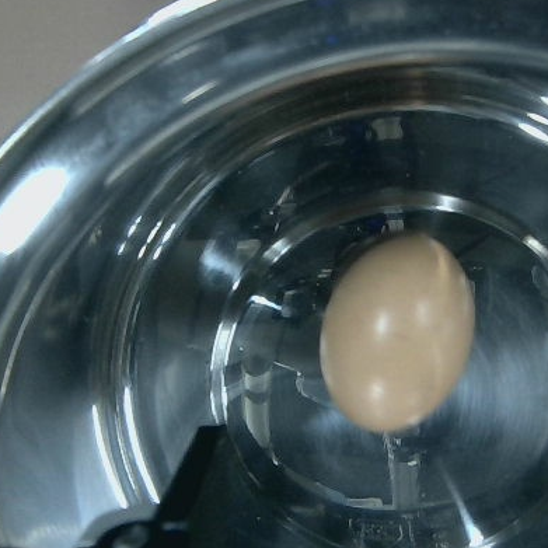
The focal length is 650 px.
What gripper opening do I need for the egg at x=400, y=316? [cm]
roughly 4.9 cm
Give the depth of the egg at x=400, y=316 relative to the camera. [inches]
Approximately 7.7 in.
